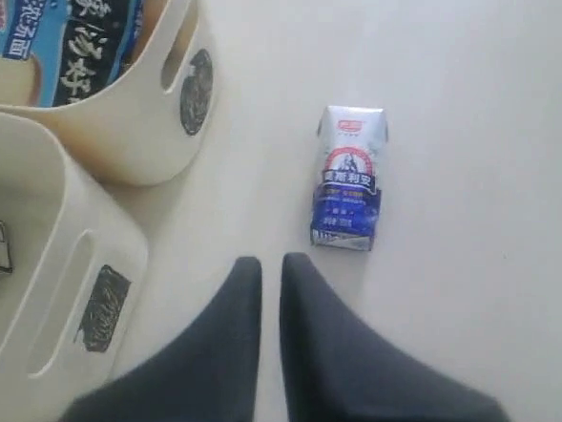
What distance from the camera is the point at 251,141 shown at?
1.343 feet

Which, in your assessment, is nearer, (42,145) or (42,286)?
(42,286)

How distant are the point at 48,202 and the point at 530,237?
38.4cm

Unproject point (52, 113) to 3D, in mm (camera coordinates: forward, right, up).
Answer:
(272, -134, 57)

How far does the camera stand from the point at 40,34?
0.364 metres

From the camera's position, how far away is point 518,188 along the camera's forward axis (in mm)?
359

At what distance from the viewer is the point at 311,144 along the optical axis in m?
0.399

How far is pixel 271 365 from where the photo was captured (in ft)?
1.132

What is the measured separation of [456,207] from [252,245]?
16.0cm

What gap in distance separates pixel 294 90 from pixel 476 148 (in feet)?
0.526

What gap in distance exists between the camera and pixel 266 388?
0.340m

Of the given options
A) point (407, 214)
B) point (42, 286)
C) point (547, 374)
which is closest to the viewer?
point (42, 286)

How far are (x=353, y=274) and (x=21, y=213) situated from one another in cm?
29.0

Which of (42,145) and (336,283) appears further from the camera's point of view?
(336,283)

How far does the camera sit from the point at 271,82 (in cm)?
42.6

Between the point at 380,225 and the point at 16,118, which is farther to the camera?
the point at 380,225

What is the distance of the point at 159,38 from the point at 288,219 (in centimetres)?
16.8

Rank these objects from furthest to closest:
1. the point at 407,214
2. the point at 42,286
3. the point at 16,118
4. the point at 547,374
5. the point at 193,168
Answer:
the point at 193,168, the point at 407,214, the point at 547,374, the point at 16,118, the point at 42,286

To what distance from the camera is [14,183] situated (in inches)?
15.30

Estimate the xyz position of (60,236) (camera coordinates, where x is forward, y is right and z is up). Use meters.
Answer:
(0.249, -0.117, -0.013)

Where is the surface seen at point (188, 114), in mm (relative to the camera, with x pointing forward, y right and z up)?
(367, -73, 77)

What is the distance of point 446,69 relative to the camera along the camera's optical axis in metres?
0.402

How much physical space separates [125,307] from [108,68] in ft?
0.620
